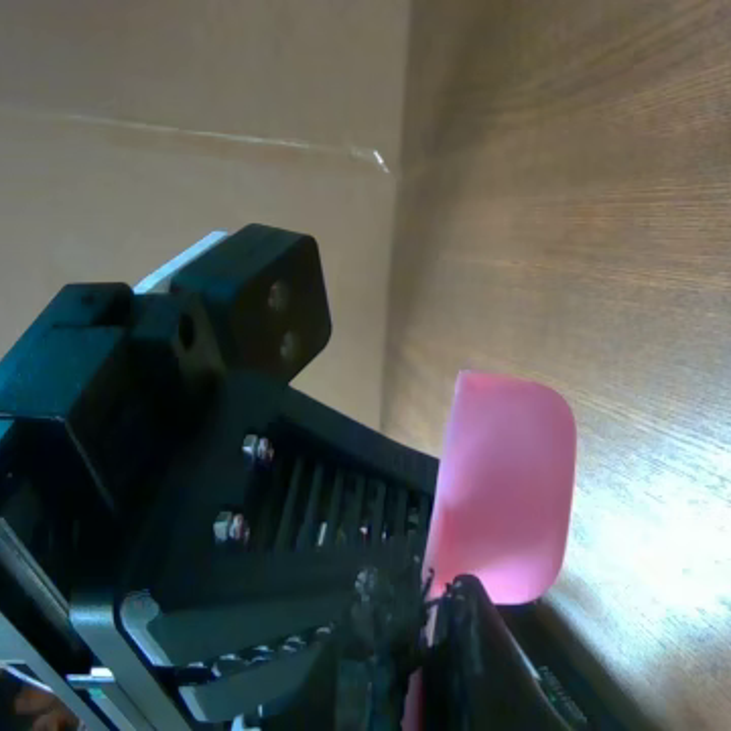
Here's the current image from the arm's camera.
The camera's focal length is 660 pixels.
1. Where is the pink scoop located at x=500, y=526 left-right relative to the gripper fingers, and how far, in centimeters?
The TCP must translate sideways to align with the pink scoop located at x=500, y=526, by 1.1 cm right.
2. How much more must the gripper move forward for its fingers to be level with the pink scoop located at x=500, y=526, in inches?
In the pointing direction, the distance still to close between the jaws and the pink scoop located at x=500, y=526 is 0.5 in.
